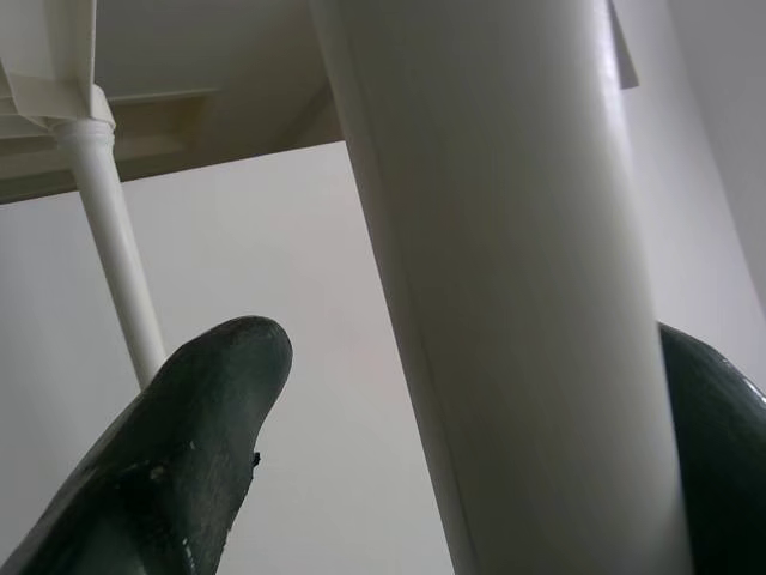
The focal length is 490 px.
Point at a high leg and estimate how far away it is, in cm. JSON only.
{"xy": [502, 238], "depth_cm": 6.0}
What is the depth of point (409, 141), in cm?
6.2
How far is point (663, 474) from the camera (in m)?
0.062
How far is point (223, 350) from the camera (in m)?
0.076
